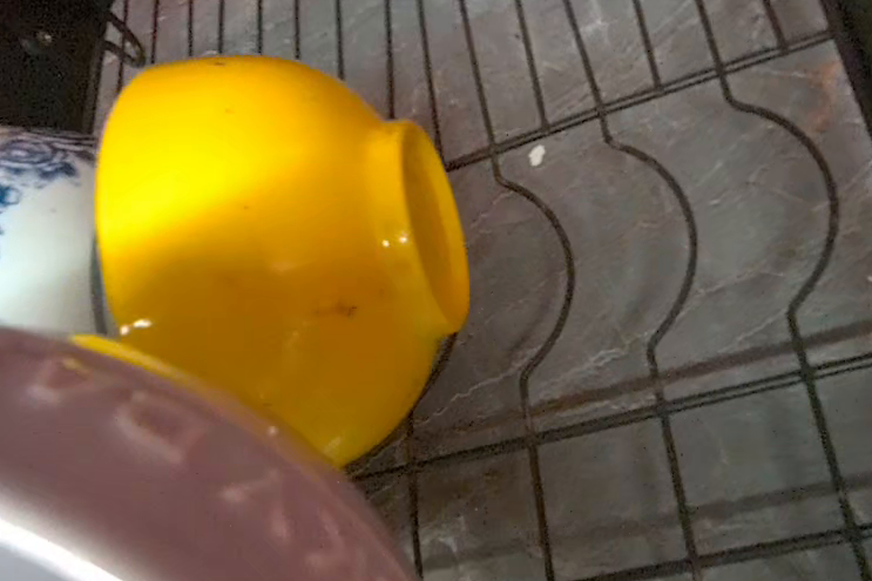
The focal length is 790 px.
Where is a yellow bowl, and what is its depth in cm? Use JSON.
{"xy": [277, 221], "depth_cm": 16.8}
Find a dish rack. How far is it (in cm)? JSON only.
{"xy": [747, 485], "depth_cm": 21.2}
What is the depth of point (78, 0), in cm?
34.6
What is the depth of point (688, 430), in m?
0.223
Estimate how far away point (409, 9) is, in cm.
32.2
